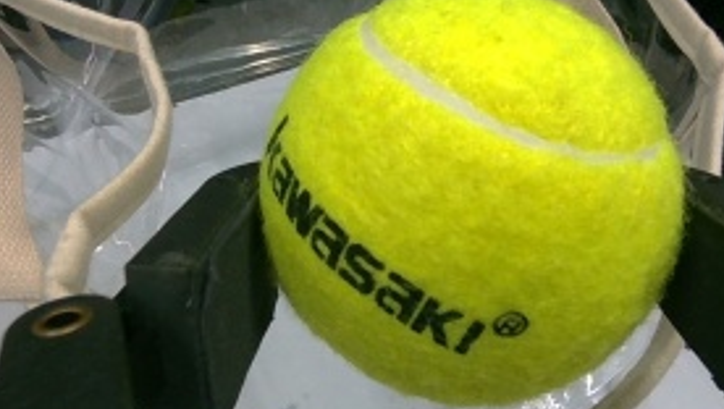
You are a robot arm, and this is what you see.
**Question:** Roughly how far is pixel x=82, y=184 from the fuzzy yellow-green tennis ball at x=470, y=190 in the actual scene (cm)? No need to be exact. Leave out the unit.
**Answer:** 34

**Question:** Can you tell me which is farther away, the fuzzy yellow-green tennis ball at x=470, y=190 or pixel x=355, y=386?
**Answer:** pixel x=355, y=386

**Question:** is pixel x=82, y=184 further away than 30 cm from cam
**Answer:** yes

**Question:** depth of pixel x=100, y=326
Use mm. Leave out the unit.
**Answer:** 65

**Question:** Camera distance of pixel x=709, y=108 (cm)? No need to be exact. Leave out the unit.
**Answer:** 15

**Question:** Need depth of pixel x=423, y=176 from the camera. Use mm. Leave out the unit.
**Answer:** 64

